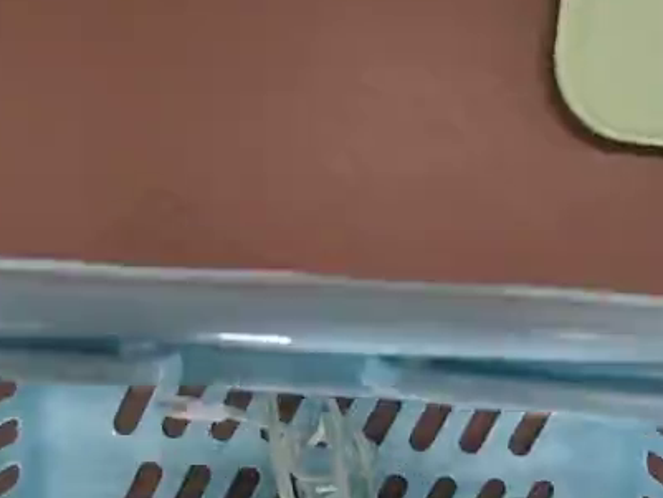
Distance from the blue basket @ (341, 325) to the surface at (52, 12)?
23.8 cm
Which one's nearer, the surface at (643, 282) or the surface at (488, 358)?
the surface at (488, 358)
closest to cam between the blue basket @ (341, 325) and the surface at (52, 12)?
the blue basket @ (341, 325)
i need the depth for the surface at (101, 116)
27.7 cm
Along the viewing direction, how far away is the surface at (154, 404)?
28.2 cm
